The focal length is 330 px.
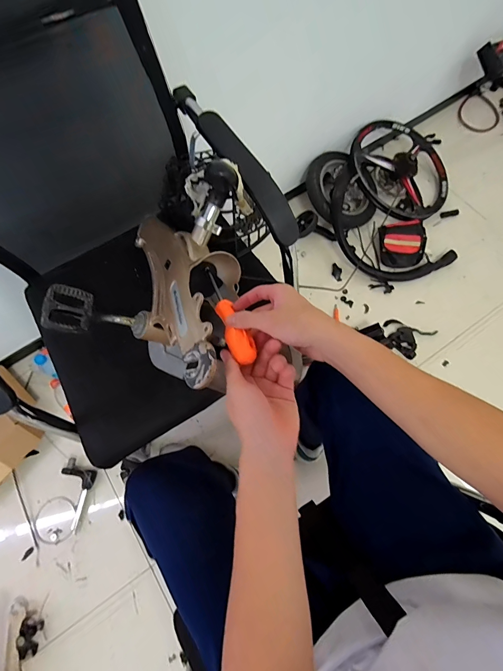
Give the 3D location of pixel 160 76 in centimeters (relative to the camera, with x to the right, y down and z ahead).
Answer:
(-15.9, -45.3, 57.5)

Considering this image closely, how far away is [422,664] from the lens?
0.302 meters

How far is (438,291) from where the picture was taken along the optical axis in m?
1.145

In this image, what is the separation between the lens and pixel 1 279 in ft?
3.525

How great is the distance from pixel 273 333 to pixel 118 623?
38.60 inches

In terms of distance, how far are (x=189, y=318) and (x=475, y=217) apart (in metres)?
1.313

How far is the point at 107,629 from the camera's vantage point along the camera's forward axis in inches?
33.75

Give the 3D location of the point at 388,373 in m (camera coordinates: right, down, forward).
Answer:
(0.133, 0.037, 0.320)

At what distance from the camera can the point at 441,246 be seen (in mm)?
1187

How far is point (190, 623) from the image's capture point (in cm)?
44.1

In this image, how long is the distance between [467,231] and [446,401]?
1.191 m

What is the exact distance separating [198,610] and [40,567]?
0.743 meters

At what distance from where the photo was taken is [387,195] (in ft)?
4.173

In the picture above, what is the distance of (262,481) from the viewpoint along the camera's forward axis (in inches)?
12.34

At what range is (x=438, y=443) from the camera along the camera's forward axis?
0.310m

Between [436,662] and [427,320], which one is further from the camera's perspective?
[427,320]

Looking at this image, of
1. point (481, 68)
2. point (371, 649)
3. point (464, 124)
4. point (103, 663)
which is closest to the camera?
point (371, 649)

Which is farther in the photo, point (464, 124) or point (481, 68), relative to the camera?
point (464, 124)

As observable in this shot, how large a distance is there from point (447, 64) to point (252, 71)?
697 mm

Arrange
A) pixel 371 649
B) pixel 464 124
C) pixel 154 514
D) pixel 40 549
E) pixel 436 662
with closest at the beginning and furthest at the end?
pixel 436 662 < pixel 371 649 < pixel 154 514 < pixel 40 549 < pixel 464 124

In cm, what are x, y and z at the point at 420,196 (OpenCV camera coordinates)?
(64.8, -53.3, 126.1)

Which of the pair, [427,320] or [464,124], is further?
[464,124]

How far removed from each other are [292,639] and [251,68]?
1.599m
